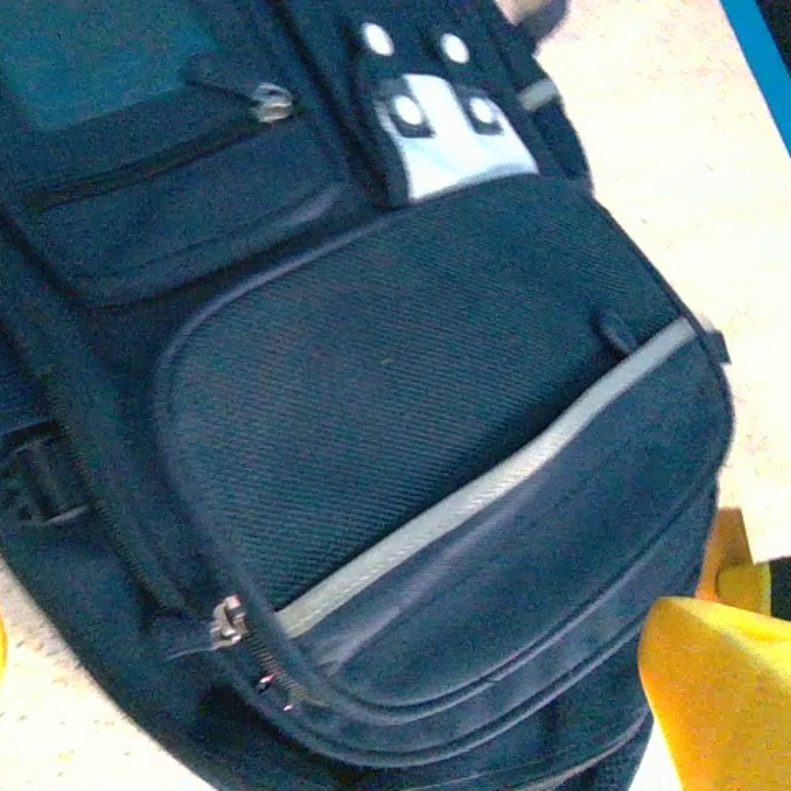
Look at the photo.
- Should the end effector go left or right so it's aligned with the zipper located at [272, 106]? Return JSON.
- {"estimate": "left"}
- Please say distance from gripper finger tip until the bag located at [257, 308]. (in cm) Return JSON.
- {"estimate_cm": 14.1}
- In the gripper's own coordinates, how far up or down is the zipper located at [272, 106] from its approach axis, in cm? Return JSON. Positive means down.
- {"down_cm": -6.0}
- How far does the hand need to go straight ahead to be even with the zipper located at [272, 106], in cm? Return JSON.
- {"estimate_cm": 19.3}
